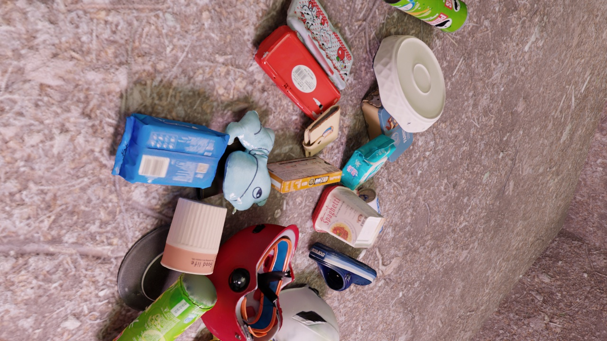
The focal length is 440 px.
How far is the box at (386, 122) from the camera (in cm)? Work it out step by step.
Endpoints: (362, 99), (403, 151)
Physical size ≈ 14.7 cm
Size in pixels = √((403 − 362)² + (151 − 99)²) = 66 px
Distance from the camera = focal length × physical size / size in pixels = 440 × 14.7 / 66 = 98.0 cm
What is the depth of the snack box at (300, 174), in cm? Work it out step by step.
Endpoints: (271, 182), (340, 170)
Physical size ≈ 13.4 cm
Size in pixels = √((340 − 271)² + (182 − 170)²) = 70 px
Distance from the camera = focal length × physical size / size in pixels = 440 × 13.4 / 70 = 84.2 cm
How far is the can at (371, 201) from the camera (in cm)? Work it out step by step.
Endpoints: (358, 192), (380, 212)
Physical size ≈ 7.5 cm
Size in pixels = √((380 − 358)² + (212 − 192)²) = 30 px
Distance from the camera = focal length × physical size / size in pixels = 440 × 7.5 / 30 = 110.0 cm
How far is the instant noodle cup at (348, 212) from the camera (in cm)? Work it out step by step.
Endpoints: (317, 204), (380, 231)
Physical size ≈ 15.2 cm
Size in pixels = √((380 − 317)² + (231 − 204)²) = 69 px
Distance from the camera = focal length × physical size / size in pixels = 440 × 15.2 / 69 = 96.9 cm
